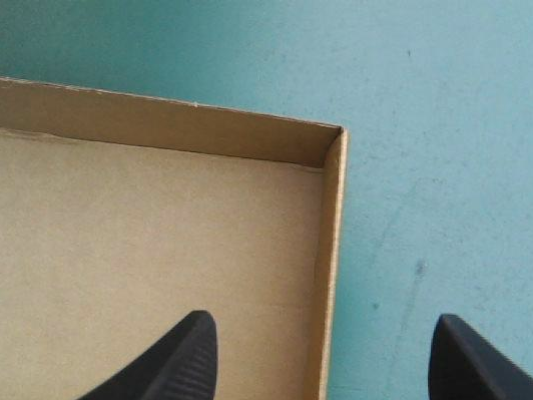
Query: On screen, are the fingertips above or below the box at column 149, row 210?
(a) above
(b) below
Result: b
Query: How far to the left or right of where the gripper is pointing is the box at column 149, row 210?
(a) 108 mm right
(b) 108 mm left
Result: b
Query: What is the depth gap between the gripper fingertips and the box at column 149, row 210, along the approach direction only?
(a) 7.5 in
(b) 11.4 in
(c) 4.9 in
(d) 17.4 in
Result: a
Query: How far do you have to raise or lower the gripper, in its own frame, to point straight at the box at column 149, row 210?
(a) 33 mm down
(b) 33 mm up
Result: a
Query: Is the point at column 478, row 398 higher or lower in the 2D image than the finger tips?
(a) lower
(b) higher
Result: a
